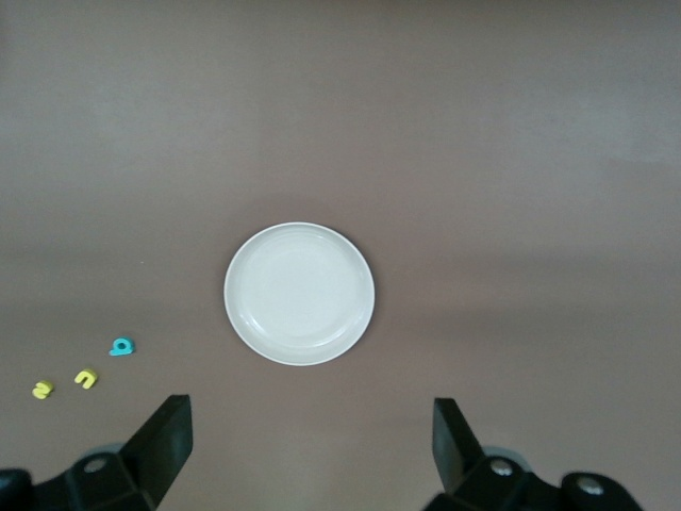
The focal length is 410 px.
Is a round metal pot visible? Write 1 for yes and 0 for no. 0
Give the pixel coordinates of a beige plate. (299, 293)
